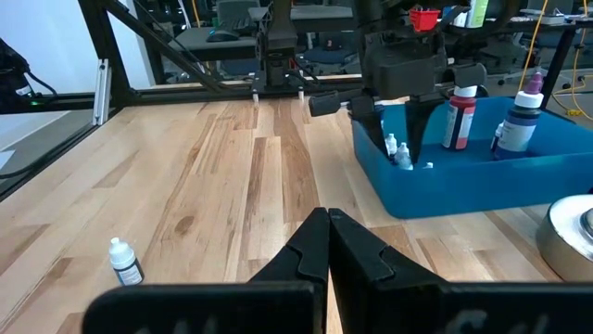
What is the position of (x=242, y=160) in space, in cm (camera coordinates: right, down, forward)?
(-8.8, -1.3, 45.8)

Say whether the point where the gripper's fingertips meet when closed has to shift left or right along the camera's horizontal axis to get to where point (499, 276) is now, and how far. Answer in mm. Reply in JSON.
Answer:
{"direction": "right", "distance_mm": 162}

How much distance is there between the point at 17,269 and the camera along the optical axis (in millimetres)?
286

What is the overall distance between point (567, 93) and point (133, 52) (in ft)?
14.14

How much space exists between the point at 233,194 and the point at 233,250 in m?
0.10

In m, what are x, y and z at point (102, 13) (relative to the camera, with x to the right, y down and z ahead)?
(-0.409, -0.320, 0.614)

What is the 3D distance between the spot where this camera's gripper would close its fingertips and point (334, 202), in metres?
0.25

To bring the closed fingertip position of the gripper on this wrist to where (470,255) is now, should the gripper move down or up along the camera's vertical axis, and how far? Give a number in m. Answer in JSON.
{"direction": "down", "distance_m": 0.063}

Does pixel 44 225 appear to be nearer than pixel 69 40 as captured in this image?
Yes

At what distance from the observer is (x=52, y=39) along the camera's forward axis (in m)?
2.28

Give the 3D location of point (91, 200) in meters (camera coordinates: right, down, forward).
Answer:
(-0.268, 0.041, 0.381)

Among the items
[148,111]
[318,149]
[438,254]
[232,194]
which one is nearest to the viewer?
[438,254]

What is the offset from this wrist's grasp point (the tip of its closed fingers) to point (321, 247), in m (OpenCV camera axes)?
(-0.006, 0.001, -0.036)

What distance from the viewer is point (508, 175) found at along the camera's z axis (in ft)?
0.99

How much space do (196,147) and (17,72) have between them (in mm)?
510

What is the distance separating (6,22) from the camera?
6.585 feet

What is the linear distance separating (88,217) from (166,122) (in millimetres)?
307

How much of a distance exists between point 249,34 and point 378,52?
3.388 feet

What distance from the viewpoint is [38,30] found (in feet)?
7.16

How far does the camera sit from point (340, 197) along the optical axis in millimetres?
367

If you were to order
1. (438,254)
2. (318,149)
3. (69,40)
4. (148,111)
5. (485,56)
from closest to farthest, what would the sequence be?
1. (438,254)
2. (318,149)
3. (148,111)
4. (69,40)
5. (485,56)

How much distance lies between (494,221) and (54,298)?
42.7cm

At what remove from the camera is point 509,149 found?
15.67 inches

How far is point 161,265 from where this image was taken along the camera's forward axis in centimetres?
28.4

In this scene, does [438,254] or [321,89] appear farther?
[321,89]

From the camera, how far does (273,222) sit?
0.33 m
